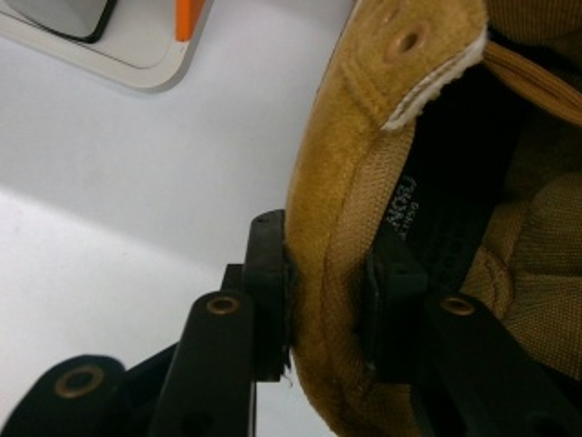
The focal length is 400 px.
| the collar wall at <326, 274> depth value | 8.3 centimetres |
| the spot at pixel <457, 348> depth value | 6.1 centimetres |
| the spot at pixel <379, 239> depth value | 9.1 centimetres |
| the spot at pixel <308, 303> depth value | 8.5 centimetres |
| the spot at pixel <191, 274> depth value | 21.8 centimetres |
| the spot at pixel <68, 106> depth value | 20.6 centimetres |
